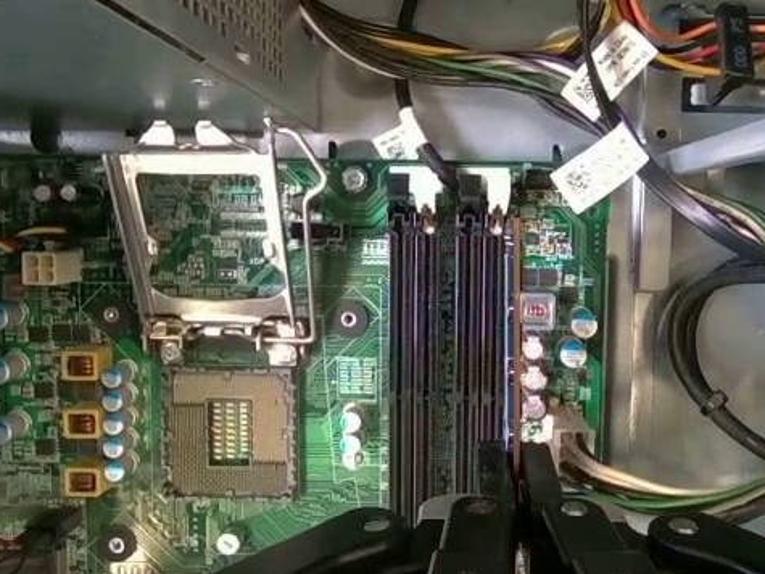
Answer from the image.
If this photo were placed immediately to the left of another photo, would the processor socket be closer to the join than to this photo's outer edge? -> no
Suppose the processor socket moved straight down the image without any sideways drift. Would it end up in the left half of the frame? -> yes
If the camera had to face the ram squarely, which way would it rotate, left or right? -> right
